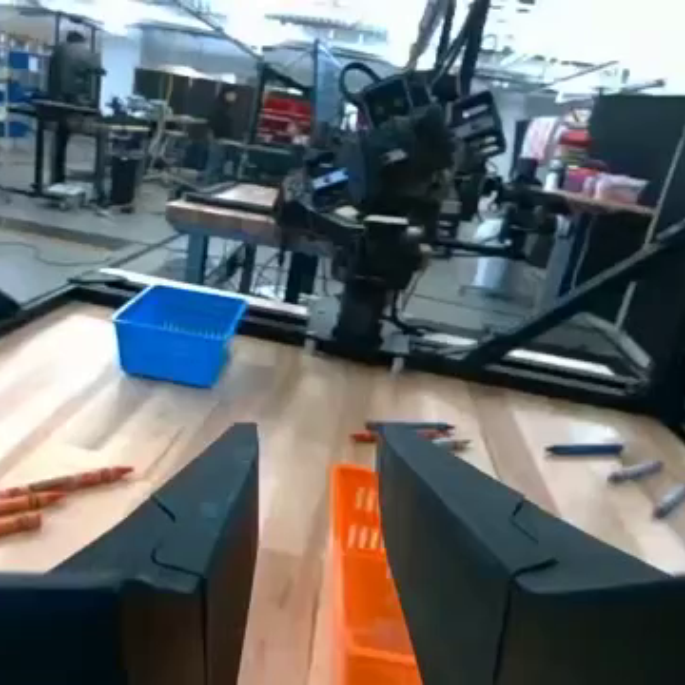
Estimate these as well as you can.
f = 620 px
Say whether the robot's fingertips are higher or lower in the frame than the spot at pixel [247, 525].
higher
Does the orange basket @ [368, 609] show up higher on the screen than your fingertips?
no
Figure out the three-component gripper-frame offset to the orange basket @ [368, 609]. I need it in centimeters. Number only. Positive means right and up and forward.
(4.5, -20.1, 17.8)
